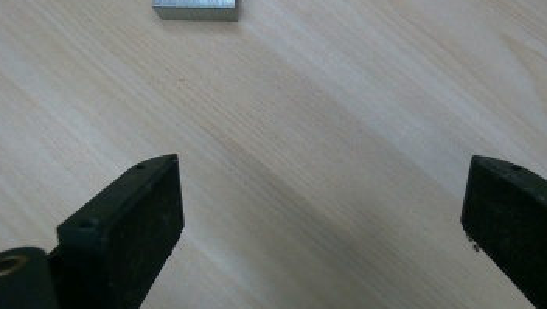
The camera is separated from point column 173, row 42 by 147 millimeters.
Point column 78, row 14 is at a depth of 152 millimeters.
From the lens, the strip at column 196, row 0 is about 137 millimeters away.
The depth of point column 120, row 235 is 65 millimeters.
